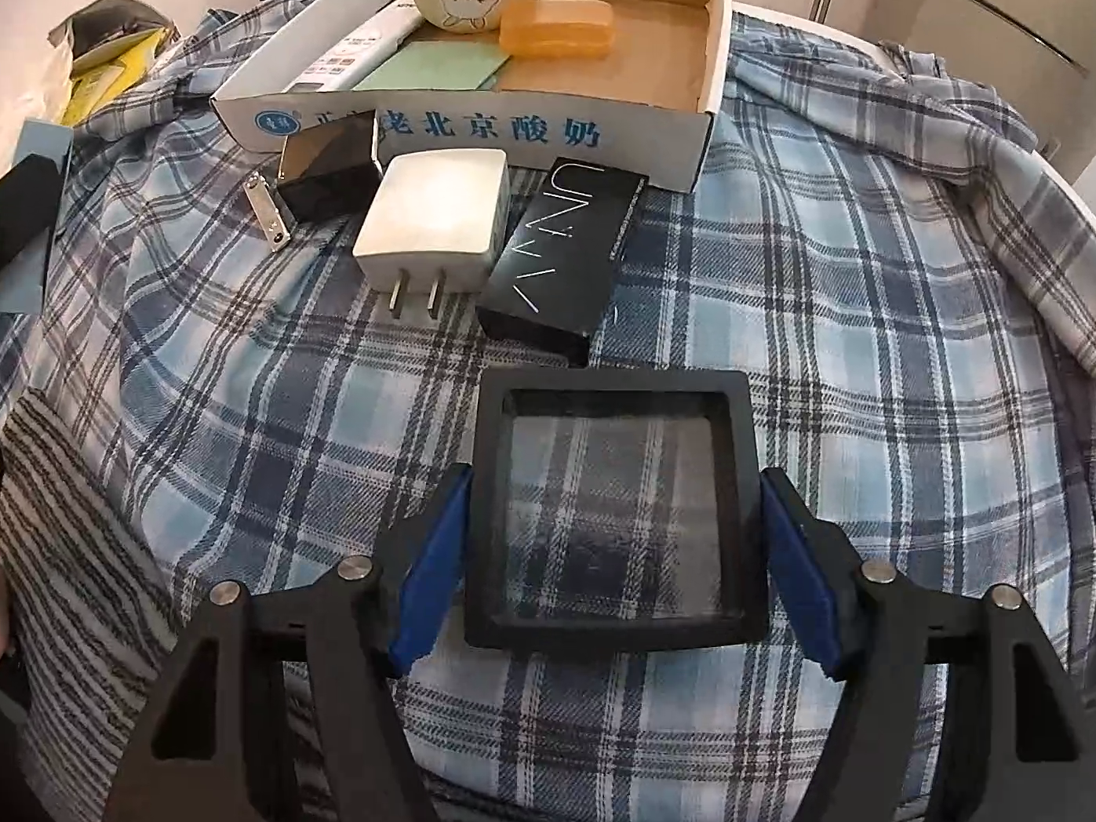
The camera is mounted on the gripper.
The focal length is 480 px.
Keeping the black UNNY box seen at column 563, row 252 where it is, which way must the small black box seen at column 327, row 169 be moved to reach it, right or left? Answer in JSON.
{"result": "right"}
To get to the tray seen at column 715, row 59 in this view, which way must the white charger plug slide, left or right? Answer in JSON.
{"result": "right"}
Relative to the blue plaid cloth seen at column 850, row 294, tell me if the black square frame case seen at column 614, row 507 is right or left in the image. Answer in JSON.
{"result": "left"}
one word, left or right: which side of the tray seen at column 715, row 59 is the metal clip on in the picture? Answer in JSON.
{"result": "left"}
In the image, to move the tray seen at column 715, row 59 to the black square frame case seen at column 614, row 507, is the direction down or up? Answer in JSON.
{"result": "down"}
